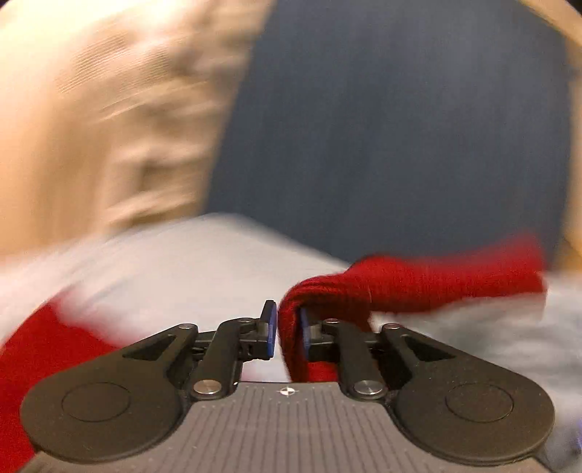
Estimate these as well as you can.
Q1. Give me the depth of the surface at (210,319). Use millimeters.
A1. About 482mm from the camera.

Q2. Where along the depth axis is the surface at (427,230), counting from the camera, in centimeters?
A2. Its depth is about 111.2cm.

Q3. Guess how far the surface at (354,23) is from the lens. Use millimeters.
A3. It's about 972mm away.

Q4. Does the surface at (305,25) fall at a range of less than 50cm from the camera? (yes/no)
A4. No.

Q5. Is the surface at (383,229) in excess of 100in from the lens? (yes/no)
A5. No.

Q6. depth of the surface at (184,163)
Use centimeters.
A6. Somewhere near 108.7cm.

